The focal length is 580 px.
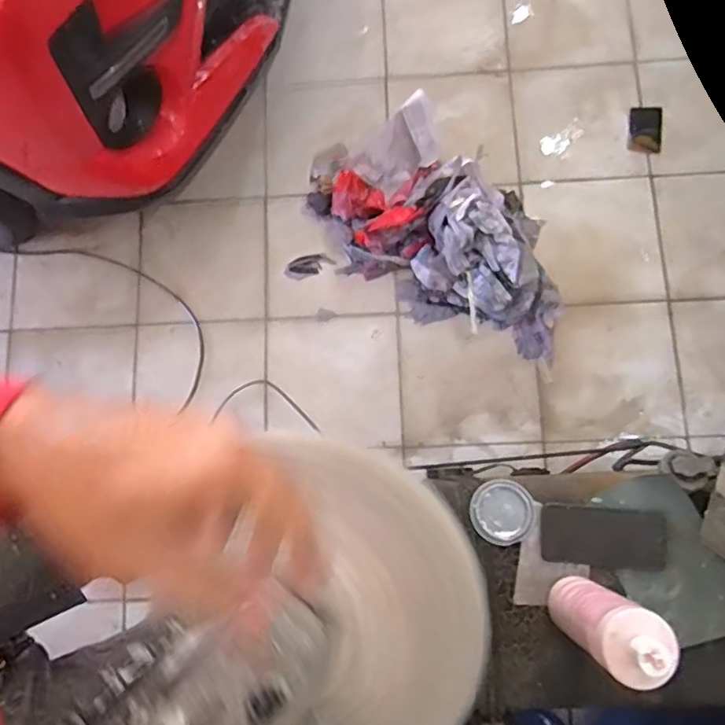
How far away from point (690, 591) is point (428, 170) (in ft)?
2.936

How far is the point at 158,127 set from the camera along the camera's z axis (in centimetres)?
96.2

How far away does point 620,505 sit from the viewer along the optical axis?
0.842m

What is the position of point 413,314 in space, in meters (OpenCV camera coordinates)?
(0.113, -0.108, 1.304)

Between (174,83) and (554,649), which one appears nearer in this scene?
(554,649)

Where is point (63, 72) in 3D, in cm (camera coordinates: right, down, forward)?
(-40.0, -38.7, 77.8)

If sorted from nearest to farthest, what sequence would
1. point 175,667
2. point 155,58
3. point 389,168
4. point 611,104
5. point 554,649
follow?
point 175,667 → point 554,649 → point 155,58 → point 389,168 → point 611,104

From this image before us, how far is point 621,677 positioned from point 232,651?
47.3 cm

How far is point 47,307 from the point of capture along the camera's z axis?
4.520 ft

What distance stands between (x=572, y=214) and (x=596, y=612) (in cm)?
94.1

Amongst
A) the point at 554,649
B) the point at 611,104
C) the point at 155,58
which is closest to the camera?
the point at 554,649

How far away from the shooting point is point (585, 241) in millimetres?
1324

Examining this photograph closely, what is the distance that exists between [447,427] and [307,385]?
0.318 meters

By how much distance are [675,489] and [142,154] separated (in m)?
0.968

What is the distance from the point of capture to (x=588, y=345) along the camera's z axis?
1281 millimetres

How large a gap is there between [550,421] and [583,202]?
511 mm

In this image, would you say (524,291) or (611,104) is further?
(611,104)

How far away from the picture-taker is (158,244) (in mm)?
1330

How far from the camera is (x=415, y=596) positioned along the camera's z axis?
38.8 centimetres

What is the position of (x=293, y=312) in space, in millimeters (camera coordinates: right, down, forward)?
(-156, -113, 1317)

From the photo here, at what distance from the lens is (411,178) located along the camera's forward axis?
4.069 ft

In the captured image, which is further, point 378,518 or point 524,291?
point 524,291

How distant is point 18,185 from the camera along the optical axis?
0.974 meters
